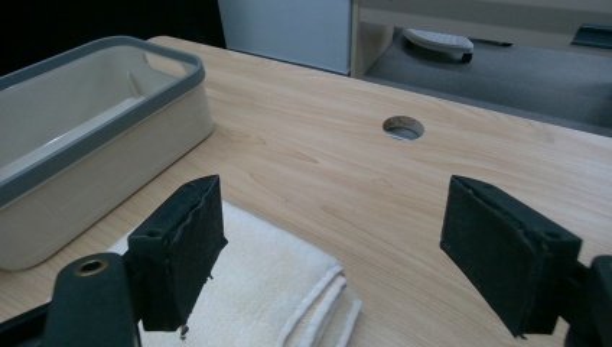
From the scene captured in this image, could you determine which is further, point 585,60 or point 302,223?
point 585,60

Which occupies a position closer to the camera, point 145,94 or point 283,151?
point 283,151

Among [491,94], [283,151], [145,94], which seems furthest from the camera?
[491,94]

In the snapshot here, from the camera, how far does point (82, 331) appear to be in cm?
4.6

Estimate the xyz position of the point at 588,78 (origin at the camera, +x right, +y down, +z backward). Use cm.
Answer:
(135.7, -45.2, -149.6)

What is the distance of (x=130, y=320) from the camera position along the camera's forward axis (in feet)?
0.159

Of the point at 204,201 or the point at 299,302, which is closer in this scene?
the point at 204,201

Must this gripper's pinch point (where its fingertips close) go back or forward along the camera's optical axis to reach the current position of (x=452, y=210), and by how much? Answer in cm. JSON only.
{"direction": "back", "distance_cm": 2.2}

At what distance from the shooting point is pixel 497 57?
1703 millimetres

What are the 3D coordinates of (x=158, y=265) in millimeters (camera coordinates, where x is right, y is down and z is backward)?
(-30, 19, -64)

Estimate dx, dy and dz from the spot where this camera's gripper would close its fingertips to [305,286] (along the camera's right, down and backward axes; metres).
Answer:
(-0.009, 0.063, -0.080)

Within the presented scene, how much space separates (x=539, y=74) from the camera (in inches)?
61.00

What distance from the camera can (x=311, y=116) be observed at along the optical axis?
410mm

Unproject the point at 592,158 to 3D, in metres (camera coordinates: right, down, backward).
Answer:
(0.301, -0.015, -0.326)

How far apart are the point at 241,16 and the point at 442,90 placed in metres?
1.063

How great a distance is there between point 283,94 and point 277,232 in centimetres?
27.8

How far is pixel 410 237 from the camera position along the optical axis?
0.890ft

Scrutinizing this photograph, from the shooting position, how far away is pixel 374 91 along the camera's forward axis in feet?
1.453

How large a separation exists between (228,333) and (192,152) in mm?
238

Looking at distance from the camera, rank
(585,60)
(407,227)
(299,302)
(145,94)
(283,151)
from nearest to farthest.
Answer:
(299,302), (407,227), (283,151), (145,94), (585,60)

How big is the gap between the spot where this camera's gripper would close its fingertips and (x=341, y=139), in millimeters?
266

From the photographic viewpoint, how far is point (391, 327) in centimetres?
21.9

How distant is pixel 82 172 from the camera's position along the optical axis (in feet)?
0.876

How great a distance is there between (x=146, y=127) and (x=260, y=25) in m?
1.455

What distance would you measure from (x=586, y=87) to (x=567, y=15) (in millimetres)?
626

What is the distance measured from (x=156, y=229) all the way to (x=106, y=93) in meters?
0.459

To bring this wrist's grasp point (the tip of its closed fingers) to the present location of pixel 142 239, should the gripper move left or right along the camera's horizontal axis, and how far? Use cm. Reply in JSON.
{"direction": "left", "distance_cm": 4.1}
